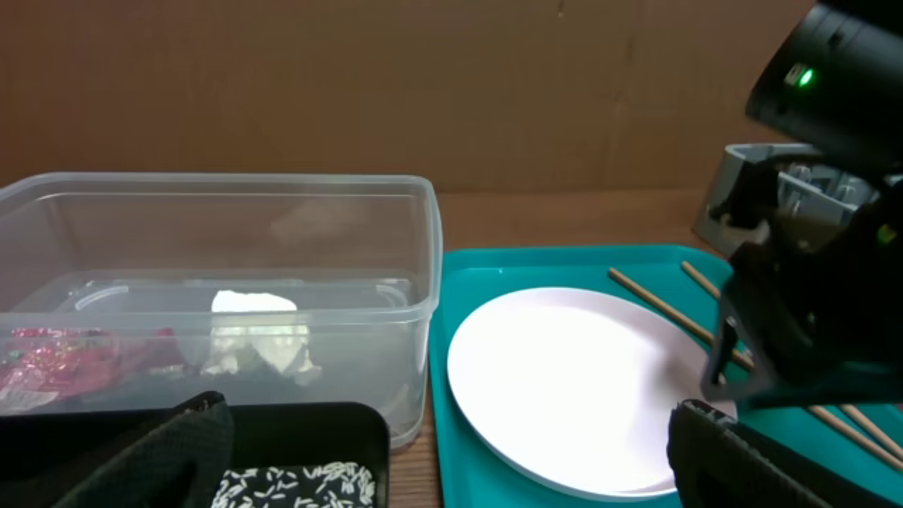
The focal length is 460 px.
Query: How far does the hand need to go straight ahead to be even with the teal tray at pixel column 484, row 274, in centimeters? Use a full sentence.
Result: The along-axis distance from the fingertips to the teal tray at pixel column 484, row 274 works out to 31.7 centimeters.
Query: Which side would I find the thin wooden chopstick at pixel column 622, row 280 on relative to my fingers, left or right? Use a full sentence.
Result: Relative to the end effector, the thin wooden chopstick at pixel column 622, row 280 falls on the right.
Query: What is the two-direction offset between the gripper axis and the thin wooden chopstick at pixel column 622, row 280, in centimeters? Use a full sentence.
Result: Aligning the claw with the thin wooden chopstick at pixel column 622, row 280 in the gripper's own frame takes 15.9 centimeters right and 13.8 centimeters down.
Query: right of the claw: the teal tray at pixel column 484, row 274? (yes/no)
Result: Yes
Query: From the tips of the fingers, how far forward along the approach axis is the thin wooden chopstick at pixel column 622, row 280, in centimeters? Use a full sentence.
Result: In the gripper's forward direction, the gap from the tips to the thin wooden chopstick at pixel column 622, row 280 measures 30.5 centimeters.
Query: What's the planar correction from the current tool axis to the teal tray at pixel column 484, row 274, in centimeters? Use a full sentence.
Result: The sideways and vertical offset from the gripper's axis to the teal tray at pixel column 484, row 274 is 3.0 centimeters right and 13.8 centimeters down.
